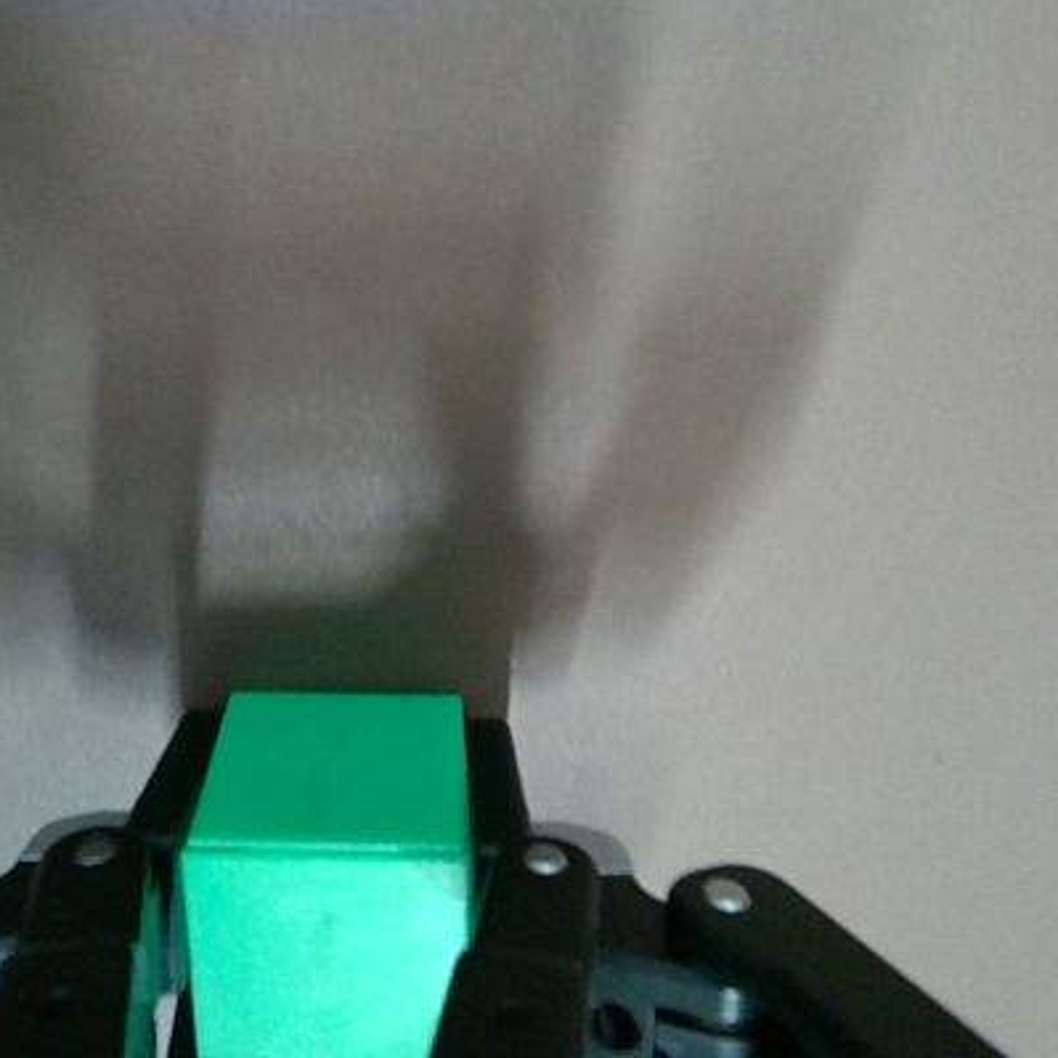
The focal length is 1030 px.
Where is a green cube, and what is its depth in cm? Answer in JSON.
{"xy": [330, 873], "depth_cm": 11.2}
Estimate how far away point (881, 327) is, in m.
0.132
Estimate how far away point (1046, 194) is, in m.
0.125
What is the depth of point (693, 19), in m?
0.117
